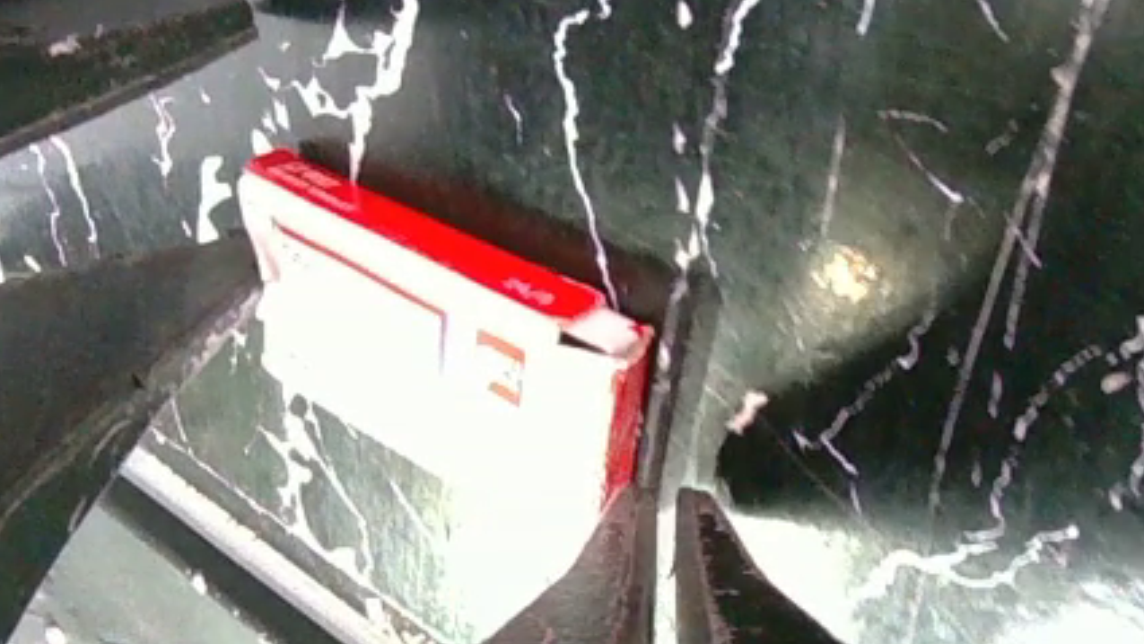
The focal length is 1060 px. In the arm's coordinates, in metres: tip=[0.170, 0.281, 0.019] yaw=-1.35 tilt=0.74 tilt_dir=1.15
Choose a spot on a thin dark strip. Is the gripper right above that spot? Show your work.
Thin dark strip: pixel (676, 370)
Going straight down, the gripper lands at: (668, 518)
Offset right in the picture: about -0.003 m
Offset up in the picture: about 0.019 m
Picture right, in the arm's axes = (cos(yaw), sin(yaw)) = (cos(-1.35), sin(-1.35)) = (0.219, -0.976)
Picture up, in the arm's axes = (-sin(yaw), cos(yaw)) = (0.976, 0.219)
Move = offset right * picture right + offset up * picture up = -0.003 * (0.219, -0.976) + 0.019 * (0.976, 0.219) = (0.018, 0.007) m
New position = tip + move = (0.170, 0.281) + (0.018, 0.007) = (0.188, 0.288) m
Length of the move = sqrt(0.018^2 + 0.007^2) = 0.019 m
Lined up (within 0.02 m)? 0.019 < 0.02, so yes
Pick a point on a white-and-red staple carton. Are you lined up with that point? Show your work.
White-and-red staple carton: pixel (442, 370)
Going straight down, the gripper lands at: (668, 518)
Offset right in the picture: about -0.039 m
Offset up in the picture: about 0.015 m
Picture right, in the arm's axes = (cos(yaw), sin(yaw)) = (cos(-1.35), sin(-1.35)) = (0.219, -0.976)
Picture up, in the arm's axes = (-sin(yaw), cos(yaw)) = (0.976, 0.219)
Move = offset right * picture right + offset up * picture up = -0.039 * (0.219, -0.976) + 0.015 * (0.976, 0.219) = (0.006, 0.041) m
New position = tip + move = (0.170, 0.281) + (0.006, 0.041) = (0.176, 0.322) m
Length of the move = sqrt(0.006^2 + 0.041^2) = 0.041 m
Lined up (within 0.02 m)? 0.041 >= 0.02, so no
